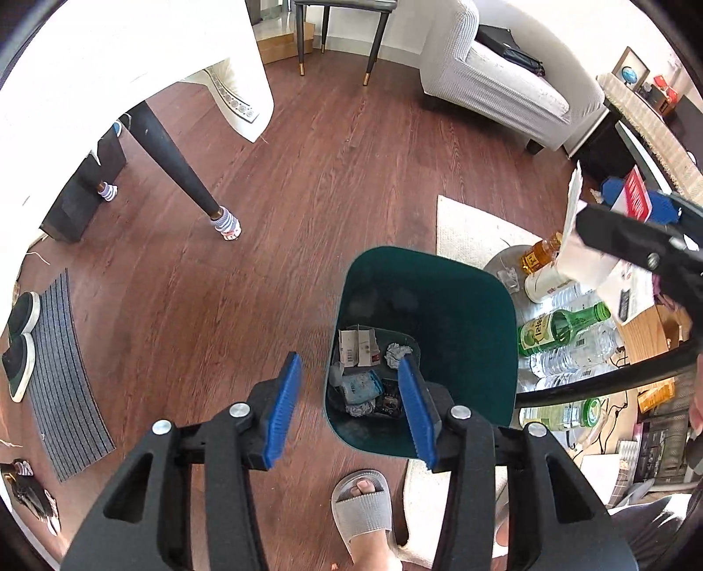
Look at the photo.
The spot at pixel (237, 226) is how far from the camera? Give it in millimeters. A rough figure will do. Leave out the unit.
581
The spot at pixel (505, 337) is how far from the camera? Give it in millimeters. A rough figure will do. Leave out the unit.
300
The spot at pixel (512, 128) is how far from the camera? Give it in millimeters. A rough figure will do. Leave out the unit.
818
